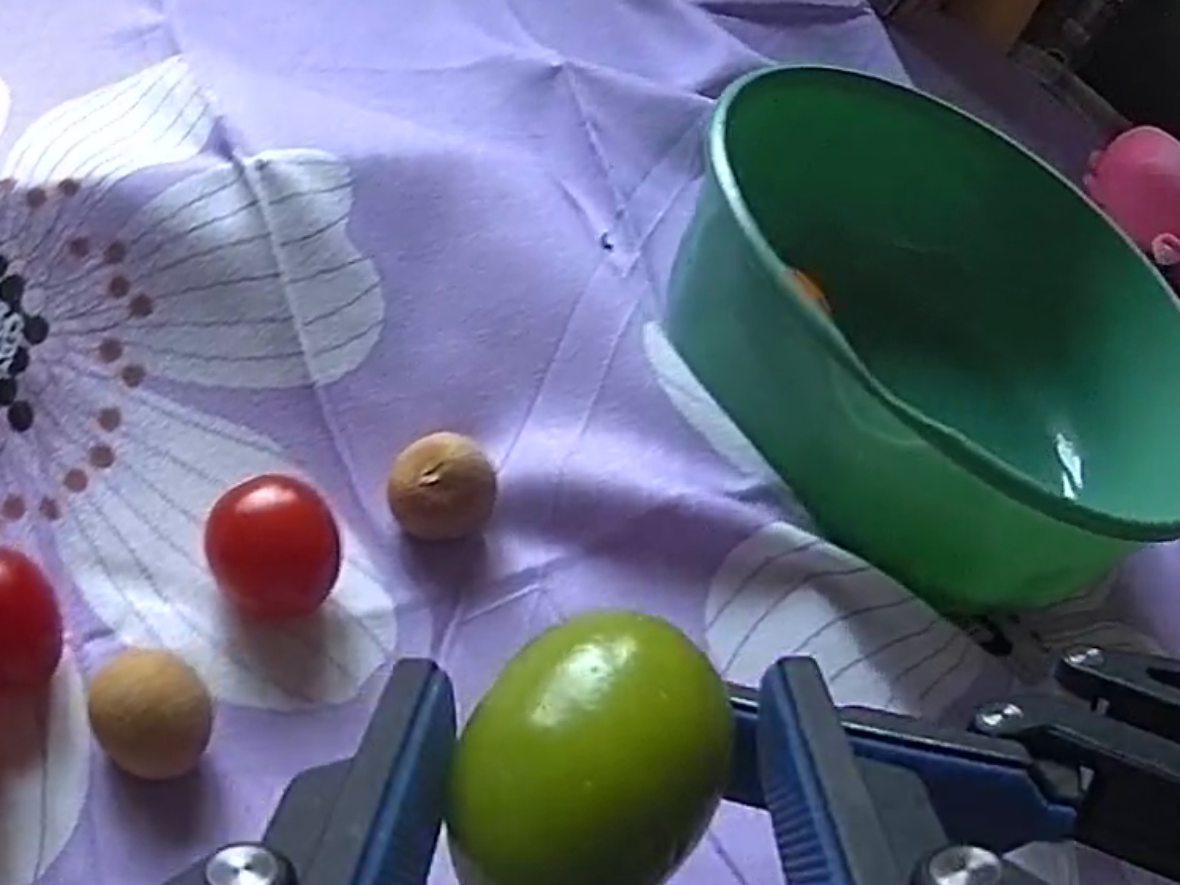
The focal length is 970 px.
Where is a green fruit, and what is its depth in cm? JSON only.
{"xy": [589, 764], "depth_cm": 10.3}
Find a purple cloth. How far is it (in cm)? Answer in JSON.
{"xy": [291, 166], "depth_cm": 25.7}
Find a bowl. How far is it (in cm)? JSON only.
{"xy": [1000, 401], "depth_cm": 37.1}
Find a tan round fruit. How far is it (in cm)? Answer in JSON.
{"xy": [150, 713], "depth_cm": 16.7}
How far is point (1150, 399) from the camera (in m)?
0.332
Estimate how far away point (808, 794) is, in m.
0.092
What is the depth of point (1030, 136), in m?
0.627
